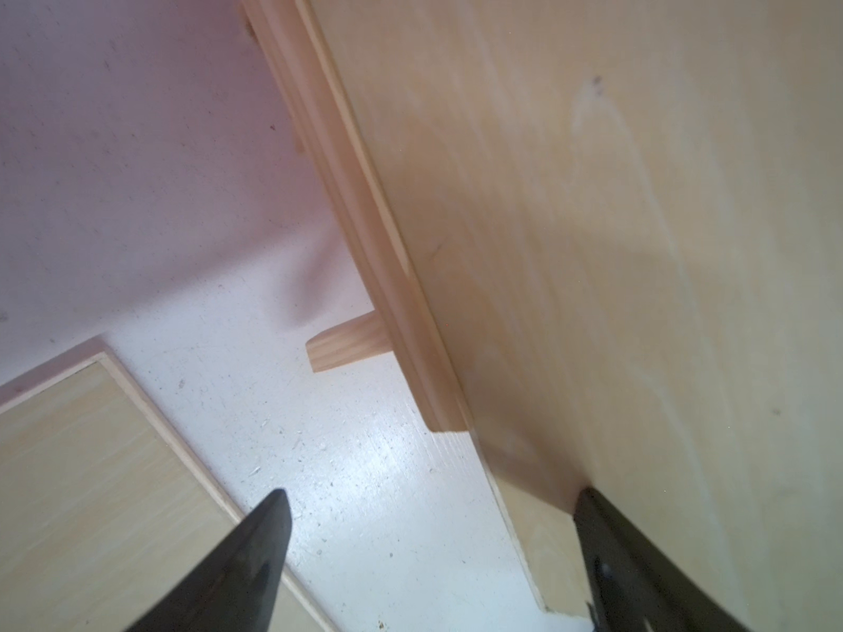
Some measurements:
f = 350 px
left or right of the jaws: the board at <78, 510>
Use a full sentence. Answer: The lateral correction needed for the board at <78, 510> is to the left.
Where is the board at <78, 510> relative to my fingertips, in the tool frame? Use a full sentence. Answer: The gripper should go 0.146 m to the left, 0.046 m down and 0.033 m forward.
